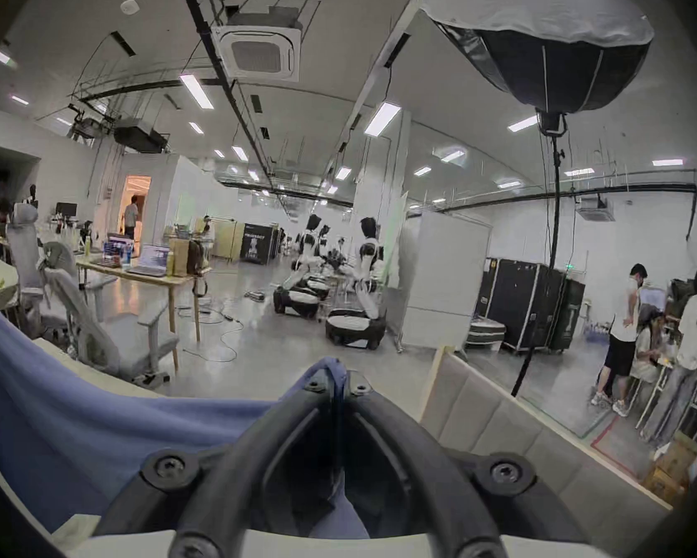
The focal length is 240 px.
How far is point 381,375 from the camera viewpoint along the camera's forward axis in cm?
213.9

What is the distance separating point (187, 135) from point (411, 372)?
26.720 feet

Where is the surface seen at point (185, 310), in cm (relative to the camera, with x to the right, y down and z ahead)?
(-204.1, 41.9, 251.3)

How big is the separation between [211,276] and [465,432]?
521.7 centimetres

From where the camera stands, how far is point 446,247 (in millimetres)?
2667

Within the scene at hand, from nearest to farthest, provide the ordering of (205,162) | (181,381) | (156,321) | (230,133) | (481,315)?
1. (156,321)
2. (181,381)
3. (481,315)
4. (230,133)
5. (205,162)

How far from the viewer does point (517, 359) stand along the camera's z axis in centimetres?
280.1

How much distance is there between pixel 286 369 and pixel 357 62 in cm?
506.1

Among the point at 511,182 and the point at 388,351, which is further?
the point at 511,182

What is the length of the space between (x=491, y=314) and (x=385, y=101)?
12.425 feet

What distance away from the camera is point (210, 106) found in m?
3.023

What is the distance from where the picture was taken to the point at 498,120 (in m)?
3.956

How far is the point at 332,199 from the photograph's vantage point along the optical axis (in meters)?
6.950

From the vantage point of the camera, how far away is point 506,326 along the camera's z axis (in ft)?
10.491

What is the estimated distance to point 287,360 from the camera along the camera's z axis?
6.927 feet

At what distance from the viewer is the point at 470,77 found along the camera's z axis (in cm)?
300.0

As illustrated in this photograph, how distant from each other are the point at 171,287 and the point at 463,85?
220.40 inches

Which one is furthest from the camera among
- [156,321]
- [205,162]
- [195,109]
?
[205,162]

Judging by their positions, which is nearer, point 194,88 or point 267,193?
point 194,88

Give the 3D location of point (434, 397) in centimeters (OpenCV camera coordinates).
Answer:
(32.3, 44.7, 78.8)

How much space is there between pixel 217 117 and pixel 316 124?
2798 millimetres

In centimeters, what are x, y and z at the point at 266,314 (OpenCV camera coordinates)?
(-116.9, 50.6, 321.9)
